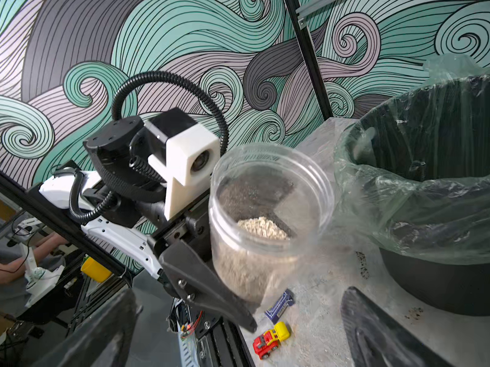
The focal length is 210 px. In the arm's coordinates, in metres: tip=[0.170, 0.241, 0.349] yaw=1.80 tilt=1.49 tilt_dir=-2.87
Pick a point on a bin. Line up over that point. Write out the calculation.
Bin: pixel (460, 286)
Where the gripper would land: below the picture
Gap right in the picture ≈ 0.181 m
Gap up in the picture ≈ 0.106 m
Picture right, in the arm's axes = (cos(yaw), sin(yaw)) = (cos(1.80), sin(1.80)) = (-0.227, 0.974)
Picture up, in the arm's axes = (-sin(yaw), cos(yaw)) = (-0.974, -0.227)
Move = gap right · picture right + gap up · picture up = 0.181 · (-0.227, 0.974) + 0.106 · (-0.974, -0.227) = (-0.144, 0.152) m
New position = tip + move = (0.170, 0.241) + (-0.144, 0.152) = (0.026, 0.393) m
Distance to move = √((-0.144)² + 0.152²) = 0.209 m
Already lined up (within 0.02 m)? 0.209 ≥ 0.02, so no
